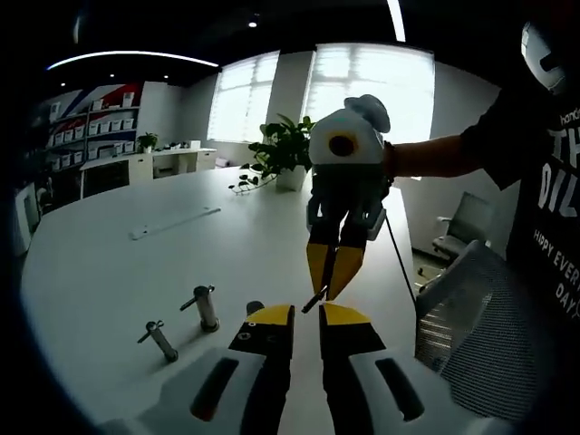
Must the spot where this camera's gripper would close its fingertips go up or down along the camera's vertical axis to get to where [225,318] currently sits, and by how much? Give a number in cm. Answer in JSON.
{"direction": "down", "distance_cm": 7.5}

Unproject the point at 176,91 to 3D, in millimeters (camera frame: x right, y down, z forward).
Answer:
(-3505, -3577, 3541)

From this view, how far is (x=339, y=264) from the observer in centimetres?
15.7

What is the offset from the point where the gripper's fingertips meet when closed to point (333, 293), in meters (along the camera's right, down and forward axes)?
(0.022, 0.001, 0.033)

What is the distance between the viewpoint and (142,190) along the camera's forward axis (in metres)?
0.611

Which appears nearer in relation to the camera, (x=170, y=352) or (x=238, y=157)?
(x=170, y=352)

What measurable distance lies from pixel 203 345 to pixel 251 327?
16.6 centimetres

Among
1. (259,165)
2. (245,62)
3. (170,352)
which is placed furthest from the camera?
(245,62)

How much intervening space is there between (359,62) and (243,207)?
2.652 meters

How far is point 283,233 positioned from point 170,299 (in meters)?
0.318

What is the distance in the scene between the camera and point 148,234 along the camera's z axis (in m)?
0.353

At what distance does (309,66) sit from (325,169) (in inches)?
116.90

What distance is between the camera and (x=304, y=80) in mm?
2267

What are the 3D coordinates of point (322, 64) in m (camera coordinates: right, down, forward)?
(0.288, -2.277, 2.106)

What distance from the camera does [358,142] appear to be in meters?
0.158

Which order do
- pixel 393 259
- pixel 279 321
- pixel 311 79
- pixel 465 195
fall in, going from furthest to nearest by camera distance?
pixel 311 79 → pixel 465 195 → pixel 393 259 → pixel 279 321

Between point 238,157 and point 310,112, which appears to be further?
point 238,157

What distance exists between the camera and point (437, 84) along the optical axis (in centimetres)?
146.7

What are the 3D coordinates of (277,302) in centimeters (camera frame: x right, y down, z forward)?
(-3.7, 12.4, 27.2)

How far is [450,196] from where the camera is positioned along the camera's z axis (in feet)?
5.841

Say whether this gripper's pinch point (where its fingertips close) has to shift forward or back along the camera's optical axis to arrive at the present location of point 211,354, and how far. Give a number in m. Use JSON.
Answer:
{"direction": "back", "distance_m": 0.061}

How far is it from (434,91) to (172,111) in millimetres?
5811

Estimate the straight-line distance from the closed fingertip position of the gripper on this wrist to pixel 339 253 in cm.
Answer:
6.2

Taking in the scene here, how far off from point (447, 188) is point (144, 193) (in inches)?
105.29

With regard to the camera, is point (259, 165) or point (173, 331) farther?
point (259, 165)

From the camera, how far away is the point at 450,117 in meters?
1.526

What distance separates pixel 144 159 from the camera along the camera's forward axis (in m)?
1.904
